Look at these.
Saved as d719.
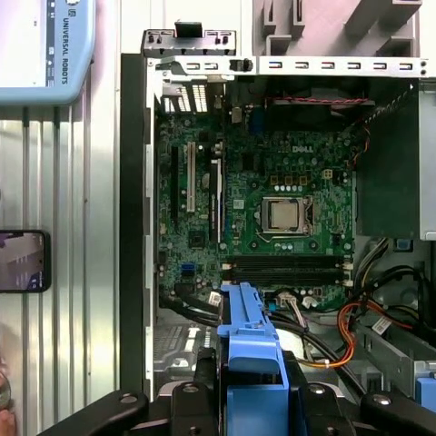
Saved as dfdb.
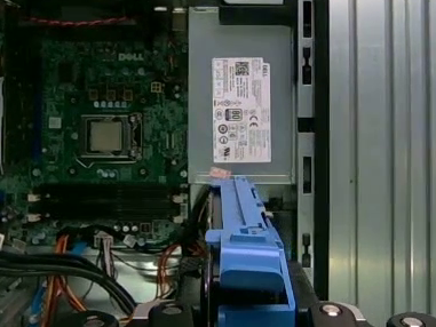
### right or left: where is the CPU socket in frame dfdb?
Left

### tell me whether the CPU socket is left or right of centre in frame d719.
Right

